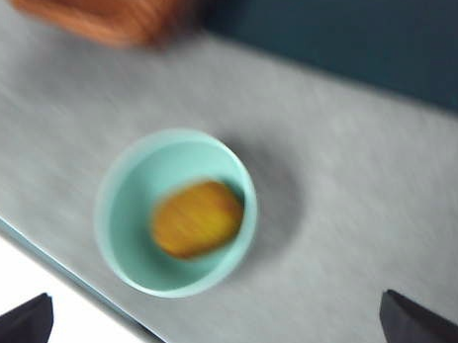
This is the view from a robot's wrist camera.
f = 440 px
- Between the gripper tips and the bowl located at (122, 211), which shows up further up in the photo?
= the bowl located at (122, 211)
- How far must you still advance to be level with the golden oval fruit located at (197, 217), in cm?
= 18.6
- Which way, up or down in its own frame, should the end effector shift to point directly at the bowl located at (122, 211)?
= down
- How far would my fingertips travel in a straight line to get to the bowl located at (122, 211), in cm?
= 23.3
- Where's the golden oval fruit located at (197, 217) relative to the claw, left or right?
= left
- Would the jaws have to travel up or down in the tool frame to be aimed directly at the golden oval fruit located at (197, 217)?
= down
